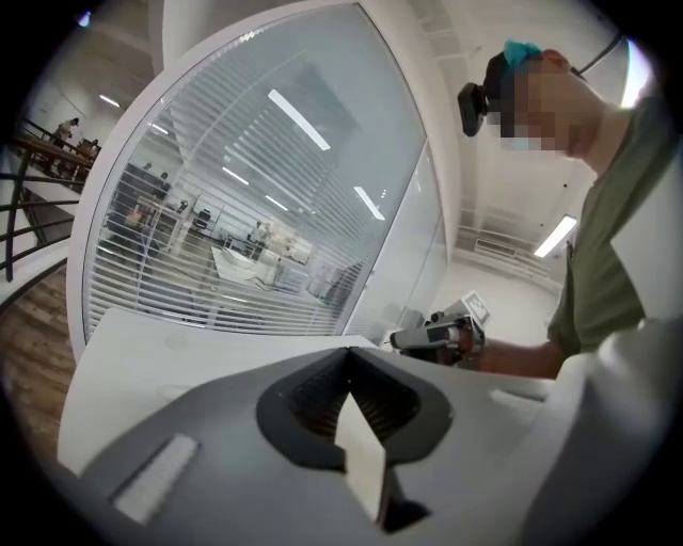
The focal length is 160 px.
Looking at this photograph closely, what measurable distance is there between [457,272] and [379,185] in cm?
337.0

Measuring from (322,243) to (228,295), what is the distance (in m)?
0.389

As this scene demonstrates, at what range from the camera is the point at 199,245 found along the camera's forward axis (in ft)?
1.103

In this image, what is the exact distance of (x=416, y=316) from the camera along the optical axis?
230.4 centimetres

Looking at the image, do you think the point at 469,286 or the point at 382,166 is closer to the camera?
the point at 382,166

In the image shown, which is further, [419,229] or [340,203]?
[419,229]

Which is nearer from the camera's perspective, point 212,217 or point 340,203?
point 212,217

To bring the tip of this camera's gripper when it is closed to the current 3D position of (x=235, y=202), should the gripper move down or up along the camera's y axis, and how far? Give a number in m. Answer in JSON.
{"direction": "up", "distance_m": 0.244}

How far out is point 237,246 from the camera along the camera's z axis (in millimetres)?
416

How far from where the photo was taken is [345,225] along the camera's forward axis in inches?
27.47

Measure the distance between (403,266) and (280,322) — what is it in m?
1.044

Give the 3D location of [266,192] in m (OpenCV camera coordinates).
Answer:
(-0.230, -0.236, 0.428)

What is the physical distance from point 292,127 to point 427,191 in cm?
123.5

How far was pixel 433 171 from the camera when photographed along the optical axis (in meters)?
1.224

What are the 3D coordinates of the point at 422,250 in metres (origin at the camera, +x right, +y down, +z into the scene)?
(0.788, -0.211, 1.509)

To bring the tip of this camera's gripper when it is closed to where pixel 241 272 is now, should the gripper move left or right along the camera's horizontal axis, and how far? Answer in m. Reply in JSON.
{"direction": "left", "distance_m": 0.316}

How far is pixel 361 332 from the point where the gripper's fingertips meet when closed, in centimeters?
104.4

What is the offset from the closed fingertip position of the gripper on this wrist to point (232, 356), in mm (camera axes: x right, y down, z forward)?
(-286, 162, 219)

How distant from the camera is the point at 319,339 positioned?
0.708 m

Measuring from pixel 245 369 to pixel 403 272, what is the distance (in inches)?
49.68

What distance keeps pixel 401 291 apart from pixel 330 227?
1.038 meters

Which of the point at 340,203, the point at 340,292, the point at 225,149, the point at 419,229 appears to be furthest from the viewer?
the point at 419,229

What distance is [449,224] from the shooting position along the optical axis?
209.7 cm

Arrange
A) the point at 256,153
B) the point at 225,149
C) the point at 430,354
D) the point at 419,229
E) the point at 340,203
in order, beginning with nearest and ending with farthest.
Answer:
the point at 430,354, the point at 225,149, the point at 256,153, the point at 340,203, the point at 419,229

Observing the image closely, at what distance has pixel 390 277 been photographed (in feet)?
3.749

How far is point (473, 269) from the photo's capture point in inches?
117.18

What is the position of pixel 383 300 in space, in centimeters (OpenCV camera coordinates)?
(30.3, 21.9, 117.6)
